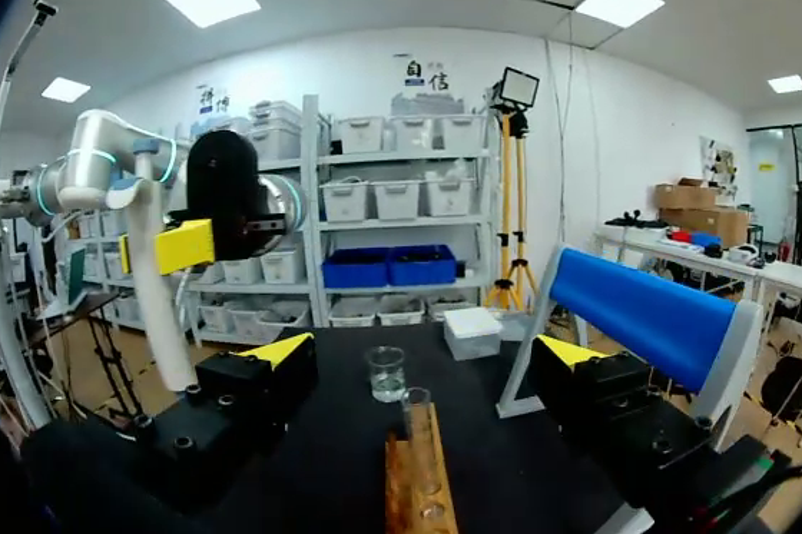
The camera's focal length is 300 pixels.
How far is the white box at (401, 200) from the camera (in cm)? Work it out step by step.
True size: about 25.5 cm
Endpoints: (375, 200), (418, 200)
Size in pixels = 418 - 375 = 43 px
Depth = focal length * true size / size in pixels = 300 * 25.5 / 43 = 177.9 cm
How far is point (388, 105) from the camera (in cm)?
229.4
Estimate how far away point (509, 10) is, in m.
1.93
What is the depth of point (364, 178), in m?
2.23
